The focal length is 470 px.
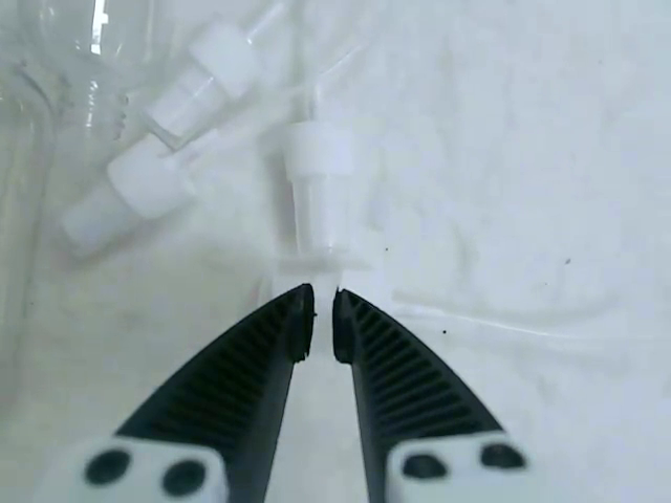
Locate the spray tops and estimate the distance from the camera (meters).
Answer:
[319, 183], 0.170 meters

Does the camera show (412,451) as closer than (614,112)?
Yes

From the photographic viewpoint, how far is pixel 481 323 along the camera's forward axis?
184 mm

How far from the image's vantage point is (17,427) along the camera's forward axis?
170mm

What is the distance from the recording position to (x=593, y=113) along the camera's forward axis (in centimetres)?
19.5

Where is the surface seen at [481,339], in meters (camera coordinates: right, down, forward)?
(0.054, 0.034, 0.184)

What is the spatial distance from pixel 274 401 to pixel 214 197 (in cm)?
10.0

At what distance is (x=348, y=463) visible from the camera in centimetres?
17.5

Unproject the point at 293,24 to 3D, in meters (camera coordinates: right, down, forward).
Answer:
(-0.020, -0.090, 0.188)

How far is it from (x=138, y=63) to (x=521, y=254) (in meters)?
0.165

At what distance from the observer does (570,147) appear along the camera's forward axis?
7.61 inches

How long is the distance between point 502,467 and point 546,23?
0.191m

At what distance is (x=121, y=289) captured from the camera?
6.88 inches

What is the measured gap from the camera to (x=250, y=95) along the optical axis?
0.602 ft

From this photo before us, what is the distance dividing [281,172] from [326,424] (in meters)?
0.097

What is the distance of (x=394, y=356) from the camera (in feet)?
0.351

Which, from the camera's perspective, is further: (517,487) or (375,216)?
(375,216)
